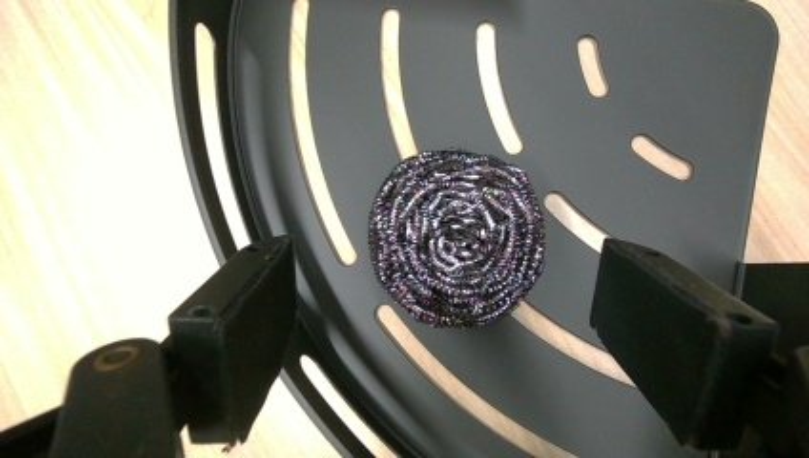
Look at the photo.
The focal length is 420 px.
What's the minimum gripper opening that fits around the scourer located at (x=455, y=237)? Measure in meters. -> 0.055 m
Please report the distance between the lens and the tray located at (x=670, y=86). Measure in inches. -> 6.3 in
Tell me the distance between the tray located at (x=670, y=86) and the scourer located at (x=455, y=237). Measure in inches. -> 4.3 in
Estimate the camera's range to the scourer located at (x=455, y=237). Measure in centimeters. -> 12.9 cm
